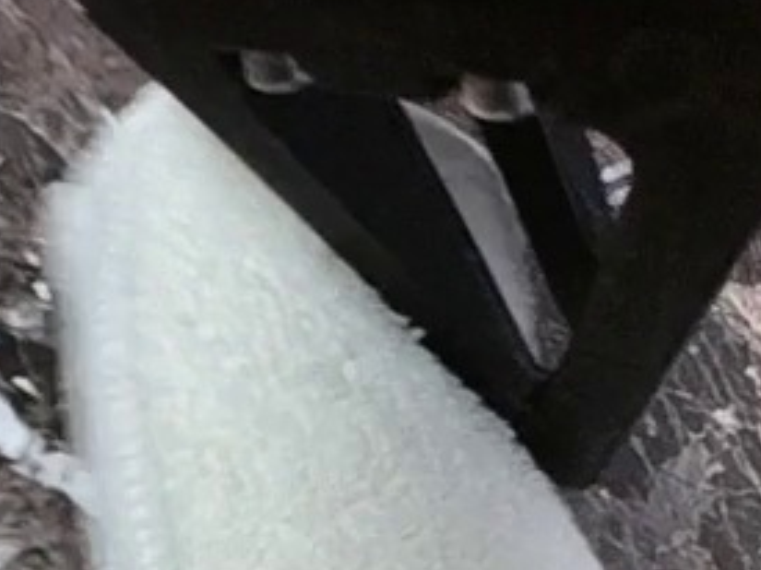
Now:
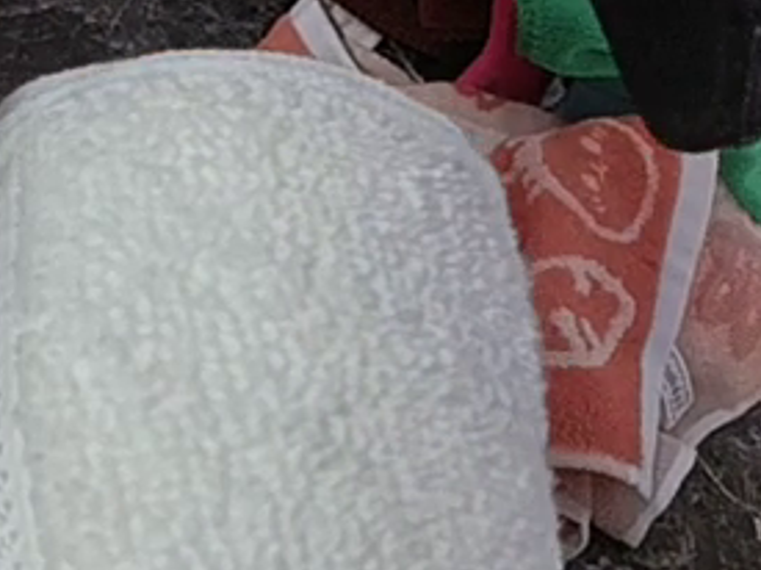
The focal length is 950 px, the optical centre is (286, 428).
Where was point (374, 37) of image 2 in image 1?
out of view
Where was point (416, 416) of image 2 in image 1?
moved
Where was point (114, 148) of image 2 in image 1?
moved
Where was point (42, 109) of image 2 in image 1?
moved
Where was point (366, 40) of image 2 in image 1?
out of view
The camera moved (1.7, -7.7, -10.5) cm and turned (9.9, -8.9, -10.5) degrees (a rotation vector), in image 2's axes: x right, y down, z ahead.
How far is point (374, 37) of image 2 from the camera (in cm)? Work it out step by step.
Match in image 1: out of view, so can't triangulate
Estimated depth: about 36.9 cm
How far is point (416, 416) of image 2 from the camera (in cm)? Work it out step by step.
Match in image 1: it moved, so can't triangulate
Estimated depth: about 6.7 cm
